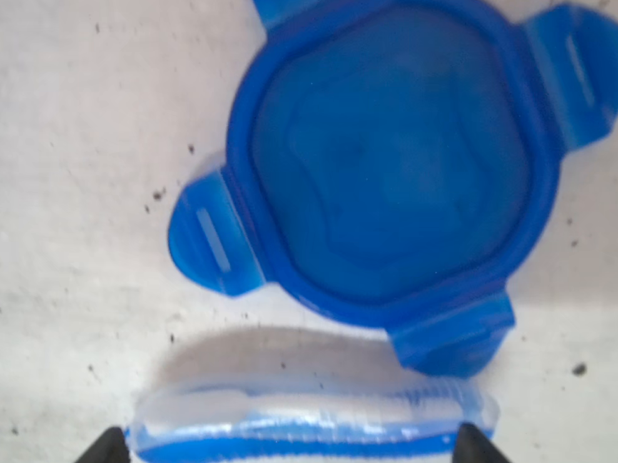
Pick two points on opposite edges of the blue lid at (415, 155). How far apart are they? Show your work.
Real span ≈ 9.2 cm
Edge pixels: (241, 83), (549, 210)
Apparent span = √((549 − 241)² + (210 − 83)²) = 333 px
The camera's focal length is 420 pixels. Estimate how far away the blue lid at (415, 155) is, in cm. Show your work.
Depth = focal length × real span / apparent span = 420 × 9.2 / 333 = 11.6 cm
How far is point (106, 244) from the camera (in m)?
0.135
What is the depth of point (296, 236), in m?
0.124
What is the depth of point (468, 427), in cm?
9.1
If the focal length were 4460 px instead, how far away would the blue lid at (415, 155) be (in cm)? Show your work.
Depth = focal length × real span / apparent span = 4460 × 9.2 / 333 = 123.2 cm
